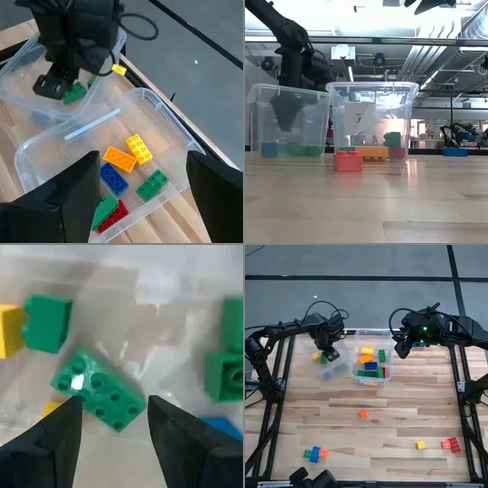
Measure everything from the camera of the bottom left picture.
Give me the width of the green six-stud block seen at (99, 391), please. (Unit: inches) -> About 2.3 inches.
